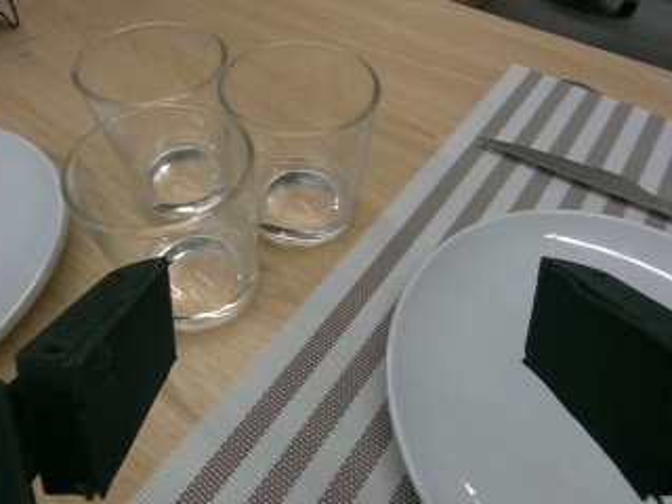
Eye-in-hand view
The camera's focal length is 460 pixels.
Depth estimate for the spot at pixel 414,139, please. Use cm. A rough figure will do. Leave out the unit.
=> 32
how about the spot at pixel 507,131, is it farther than 20 centimetres from the camera
=> yes
Which one's further back, the spot at pixel 211,448 or the spot at pixel 620,265?
=> spot at pixel 620,265
Give the range difference of the spot at pixel 431,330 relative to the spot at pixel 158,463. Use cm. A rough figure will do. Leave out the unit.
=> 3
What distance separates the spot at pixel 471,227 from the camera, in cm? A rough figure will do. Leave out the unit.
=> 24
How much is the distance from the spot at pixel 620,265 to the spot at pixel 431,330, in cm? A rough figure will do. Leave out the unit.
=> 11
